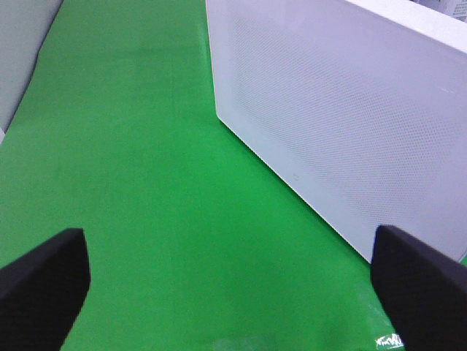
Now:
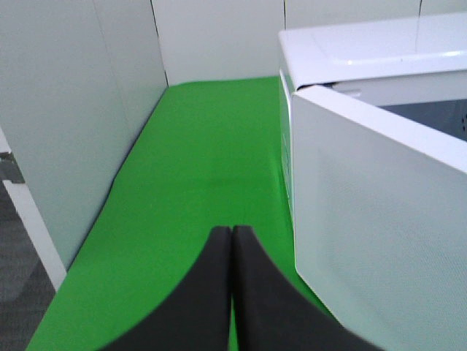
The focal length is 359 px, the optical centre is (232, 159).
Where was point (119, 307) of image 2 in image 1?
[61, 156]
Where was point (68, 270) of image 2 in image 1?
[6, 131]
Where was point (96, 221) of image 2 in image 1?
[26, 90]
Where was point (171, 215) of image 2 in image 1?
[102, 82]
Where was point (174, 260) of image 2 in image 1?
[108, 118]
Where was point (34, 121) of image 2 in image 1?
out of view
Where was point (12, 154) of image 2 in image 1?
out of view
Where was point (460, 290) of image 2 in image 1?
[316, 82]
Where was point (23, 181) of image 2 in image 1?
out of view
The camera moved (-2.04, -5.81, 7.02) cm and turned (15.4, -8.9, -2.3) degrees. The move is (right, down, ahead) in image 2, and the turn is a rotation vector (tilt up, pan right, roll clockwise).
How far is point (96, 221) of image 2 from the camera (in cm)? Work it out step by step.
Same point in image 1: (26, 90)
Lens distortion: small
Corrected for the turn = (26, 90) rotated by (-15.4, 8.9, 2.3) degrees = (98, 183)
Disparity in y = 183 - 221 = -38 px
Pixels from centre = 183 - 159 = 24 px
Depth = (focal length * move down - pixels from centre * move ahead) / disparity = (359 * (-5.81) - 24 * 7.02) / (-38) = (-2085.79 - 168.48) / (-38) = -2254.27 / (-38) = 59.3 cm
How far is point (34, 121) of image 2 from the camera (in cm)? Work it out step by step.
Same point in image 1: out of view, so can't triangulate
Depth ≈ 46.0 cm
